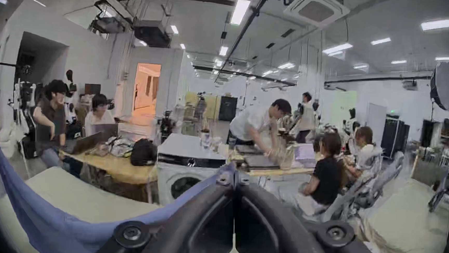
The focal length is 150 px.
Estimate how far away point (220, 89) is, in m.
8.193
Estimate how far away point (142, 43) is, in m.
5.146
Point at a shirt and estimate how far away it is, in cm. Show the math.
Location: (256, 118)
Endpoints: (233, 135), (268, 110)
Size in pixels = √((268 − 233)² + (135 − 110)²) = 43 px
Actual size ≈ 55.4 cm
Distance = focal length × actual size / size in pixels = 150 × 55.4 / 43 = 193.3 cm
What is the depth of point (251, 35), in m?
7.682
